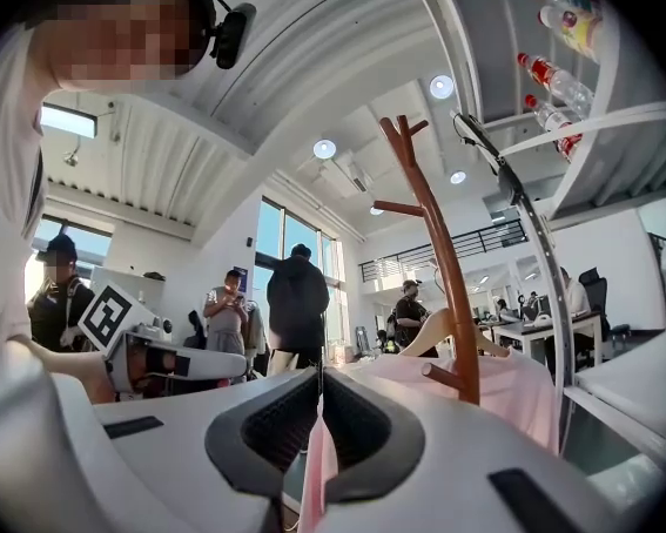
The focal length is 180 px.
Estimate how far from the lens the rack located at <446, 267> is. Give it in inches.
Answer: 8.4 in
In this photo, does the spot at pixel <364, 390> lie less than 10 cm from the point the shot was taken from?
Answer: Yes
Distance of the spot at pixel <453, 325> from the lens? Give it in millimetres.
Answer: 200 mm
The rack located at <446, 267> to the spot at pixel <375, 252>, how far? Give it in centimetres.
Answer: 642.7 cm
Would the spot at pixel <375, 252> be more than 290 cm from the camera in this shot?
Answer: Yes
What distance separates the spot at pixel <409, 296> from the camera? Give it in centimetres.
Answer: 226.9 cm
